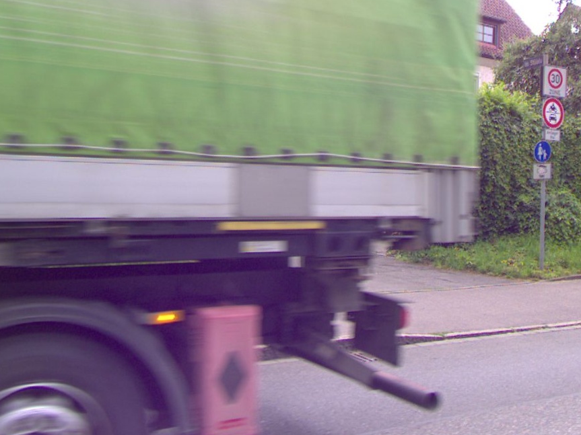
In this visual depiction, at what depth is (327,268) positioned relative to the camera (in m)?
3.92

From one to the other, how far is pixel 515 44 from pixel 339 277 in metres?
1.69

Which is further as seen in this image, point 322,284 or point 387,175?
point 322,284

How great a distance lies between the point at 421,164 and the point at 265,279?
1040 mm

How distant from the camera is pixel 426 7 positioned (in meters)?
3.49

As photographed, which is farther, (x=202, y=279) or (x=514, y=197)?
(x=514, y=197)

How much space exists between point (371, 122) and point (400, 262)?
1.07m

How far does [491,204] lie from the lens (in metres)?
3.74

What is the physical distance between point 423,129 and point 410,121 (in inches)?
3.4

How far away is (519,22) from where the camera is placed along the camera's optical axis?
3.78 m

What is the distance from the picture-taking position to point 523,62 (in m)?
3.77

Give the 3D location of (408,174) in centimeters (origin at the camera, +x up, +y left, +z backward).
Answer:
(22, -63, -345)

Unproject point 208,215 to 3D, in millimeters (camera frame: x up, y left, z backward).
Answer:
(11, 358, -2958)

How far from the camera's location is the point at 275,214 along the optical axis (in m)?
3.13

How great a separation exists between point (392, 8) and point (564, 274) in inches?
413

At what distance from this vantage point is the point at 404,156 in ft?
11.3

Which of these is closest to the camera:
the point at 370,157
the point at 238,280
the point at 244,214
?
the point at 244,214

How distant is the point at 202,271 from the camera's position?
356 centimetres

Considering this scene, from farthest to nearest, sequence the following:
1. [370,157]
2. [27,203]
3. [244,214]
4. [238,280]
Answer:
[238,280] > [370,157] > [244,214] > [27,203]

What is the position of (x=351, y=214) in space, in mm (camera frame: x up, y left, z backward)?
(18, -307, -3314)

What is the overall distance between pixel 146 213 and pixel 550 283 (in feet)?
33.4

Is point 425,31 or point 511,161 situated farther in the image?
point 511,161

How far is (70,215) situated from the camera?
8.69 ft
